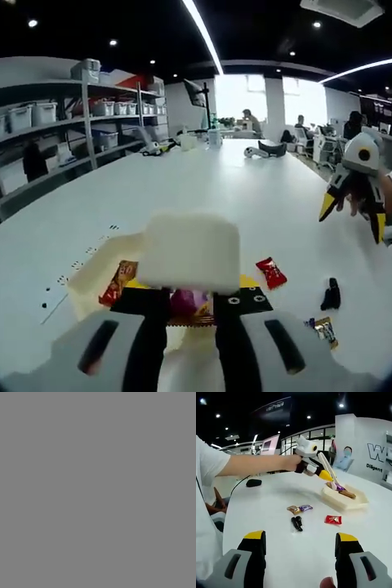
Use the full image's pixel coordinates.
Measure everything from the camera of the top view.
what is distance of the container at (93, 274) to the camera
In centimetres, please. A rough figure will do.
The range from the camera to the container at (93, 274) is 20 centimetres.
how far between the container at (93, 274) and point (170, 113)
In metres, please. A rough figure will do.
The real-world distance between the container at (93, 274) and point (170, 113) is approximately 5.53 metres.
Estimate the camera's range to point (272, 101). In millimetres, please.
Point (272, 101) sits 4512 millimetres from the camera.
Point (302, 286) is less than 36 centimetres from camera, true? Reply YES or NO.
YES
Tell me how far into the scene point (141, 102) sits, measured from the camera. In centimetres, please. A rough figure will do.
Point (141, 102) lies at roughly 300 centimetres from the camera.
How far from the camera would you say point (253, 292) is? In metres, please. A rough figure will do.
The camera is separated from point (253, 292) by 0.08 metres.
